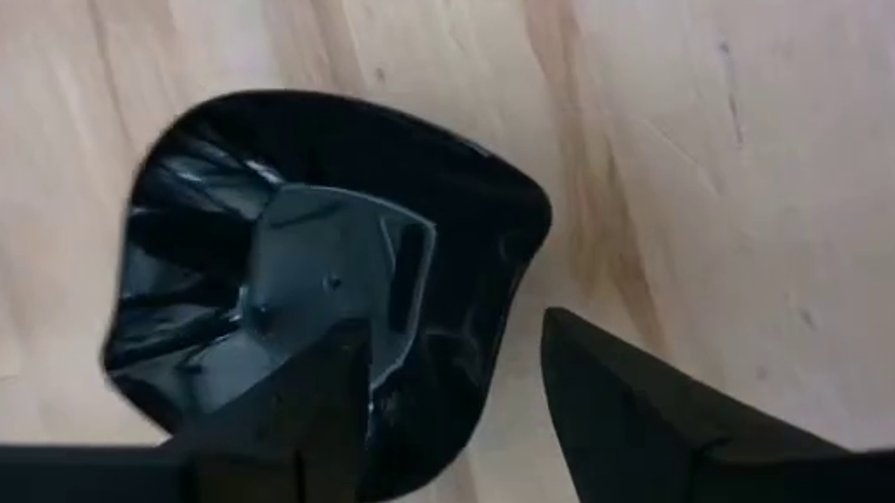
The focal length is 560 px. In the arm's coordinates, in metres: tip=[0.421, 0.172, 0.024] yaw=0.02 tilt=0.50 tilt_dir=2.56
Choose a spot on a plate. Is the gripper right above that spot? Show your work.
Plate: pixel (344, 250)
Going straight down, the gripper lands at: (452, 330)
Error right in the picture ≈ -0.019 m
Error up in the picture ≈ 0.015 m
Picture right, in the arm's axes = (cos(yaw), sin(yaw)) = (cos(0.02), sin(0.02)) = (1.000, 0.020)
Picture up, in the arm's axes = (-sin(yaw), cos(yaw)) = (-0.020, 1.000)
Move = error right × picture right + error up × picture up = -0.019 × (1.000, 0.020) + 0.015 × (-0.020, 1.000) = (-0.019, 0.015) m
Target = tip + move = (0.421, 0.172) + (-0.019, 0.015) = (0.402, 0.187) m
Distance to move = √((-0.019)² + 0.015²) = 0.024 m
Lined up (within 0.02 m)? 0.024 ≥ 0.02, so no
